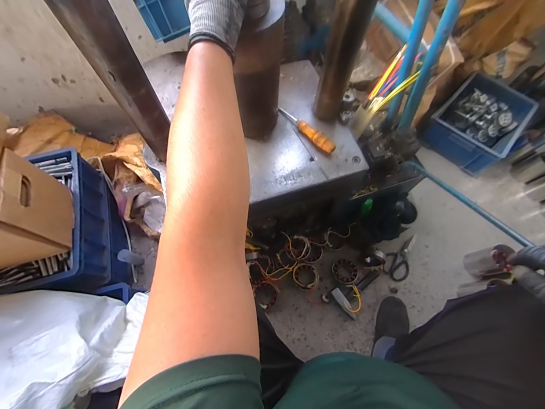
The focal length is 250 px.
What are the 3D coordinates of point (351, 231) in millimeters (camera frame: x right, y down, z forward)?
(285, 96, 896)

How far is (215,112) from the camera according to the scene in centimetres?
25.6

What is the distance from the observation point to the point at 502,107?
1.065 metres

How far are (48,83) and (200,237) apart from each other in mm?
1101

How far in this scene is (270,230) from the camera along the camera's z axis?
834 millimetres

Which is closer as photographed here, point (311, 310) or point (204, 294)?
point (204, 294)

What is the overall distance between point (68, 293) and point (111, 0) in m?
0.856

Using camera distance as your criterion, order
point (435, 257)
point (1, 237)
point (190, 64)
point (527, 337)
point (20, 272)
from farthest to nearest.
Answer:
point (435, 257) > point (20, 272) > point (1, 237) > point (527, 337) > point (190, 64)

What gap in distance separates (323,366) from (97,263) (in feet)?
2.200

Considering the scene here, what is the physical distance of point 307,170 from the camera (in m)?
0.571

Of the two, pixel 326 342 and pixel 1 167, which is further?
pixel 326 342

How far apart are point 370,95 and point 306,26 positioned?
0.363 meters

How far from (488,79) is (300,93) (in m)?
1.043

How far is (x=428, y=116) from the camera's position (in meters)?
1.061

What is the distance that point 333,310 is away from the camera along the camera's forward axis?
853mm

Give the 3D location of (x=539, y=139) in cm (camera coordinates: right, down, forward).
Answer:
(110.9, -27.0, 103.4)

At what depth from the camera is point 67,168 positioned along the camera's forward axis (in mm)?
749

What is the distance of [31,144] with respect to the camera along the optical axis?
0.872 meters

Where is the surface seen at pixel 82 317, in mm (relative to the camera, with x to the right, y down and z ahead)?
(-389, 230, 507)

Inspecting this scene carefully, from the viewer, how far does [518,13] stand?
80.4 centimetres

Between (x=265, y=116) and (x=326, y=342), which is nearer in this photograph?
(x=265, y=116)

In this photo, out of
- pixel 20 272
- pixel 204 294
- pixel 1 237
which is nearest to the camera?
pixel 204 294

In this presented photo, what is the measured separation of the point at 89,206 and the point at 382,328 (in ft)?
3.219
